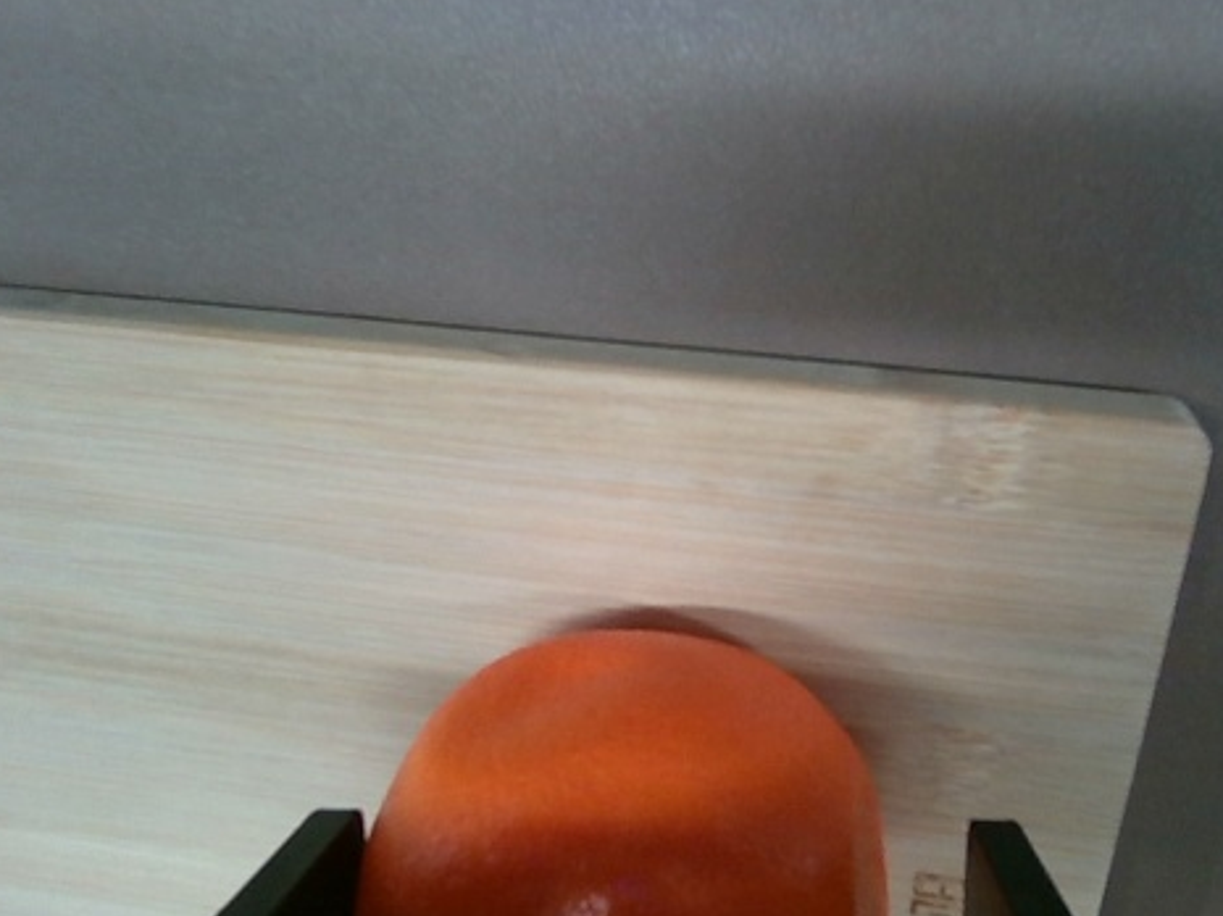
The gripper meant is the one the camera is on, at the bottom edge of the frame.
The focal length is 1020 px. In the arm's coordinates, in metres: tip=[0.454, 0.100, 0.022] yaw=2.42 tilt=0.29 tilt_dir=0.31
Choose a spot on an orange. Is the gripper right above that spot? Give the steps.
Orange: at (622, 912)
Spot straight below the gripper: (699, 772)
Gap right in the picture ~ 0.004 m
Gap up in the picture ~ 0.026 m, after correcting for the viewing angle (in raw pixels, the point is below the landing spot)
Picture right, in the arm's axes = (cos(yaw), sin(yaw)) = (cos(2.42), sin(2.42)) = (-0.751, 0.661)
Picture up, in the arm's axes = (-sin(yaw), cos(yaw)) = (-0.661, -0.751)
Move = gap right * picture right + gap up * picture up = 0.004 * (-0.751, 0.661) + 0.026 * (-0.661, -0.751) = (-0.020, -0.017) m
Target = tip + move = (0.454, 0.100) + (-0.020, -0.017) = (0.434, 0.083) m
Length of the move = sqrt((-0.020)**2 + (-0.017)**2) = 0.026 m
Lined up (within 0.02 m)? 0.026 >= 0.02, so no
